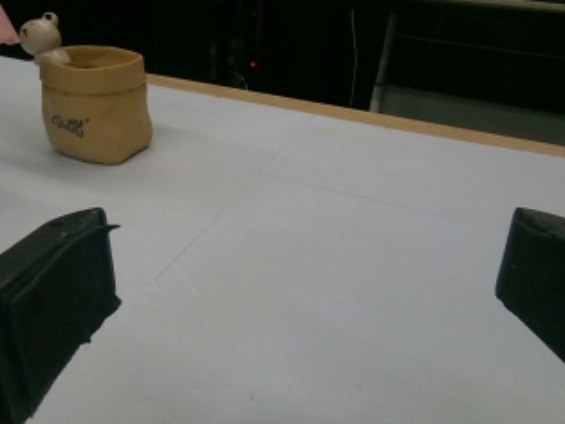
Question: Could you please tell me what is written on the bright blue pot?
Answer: The pot is actually tan or yellowish-brown rather than blue, and the dark lettering on it is too unclear to read.

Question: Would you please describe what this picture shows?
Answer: A tan, sack-like pot with a small pale animal figure at its rim stands on a white surface, with two dark gripper fingers at the sides of the view.

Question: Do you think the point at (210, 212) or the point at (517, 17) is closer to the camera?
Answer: The point at (210, 212).

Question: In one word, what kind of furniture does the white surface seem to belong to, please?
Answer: Table

